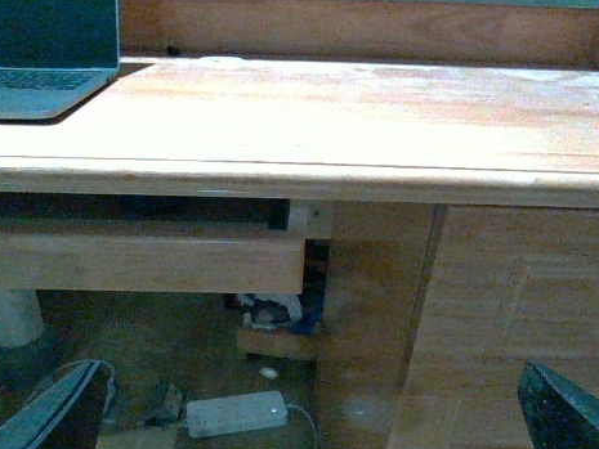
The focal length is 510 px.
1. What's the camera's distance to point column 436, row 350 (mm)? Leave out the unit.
431
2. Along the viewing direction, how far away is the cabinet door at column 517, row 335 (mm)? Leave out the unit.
423
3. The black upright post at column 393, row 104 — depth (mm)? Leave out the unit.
not found
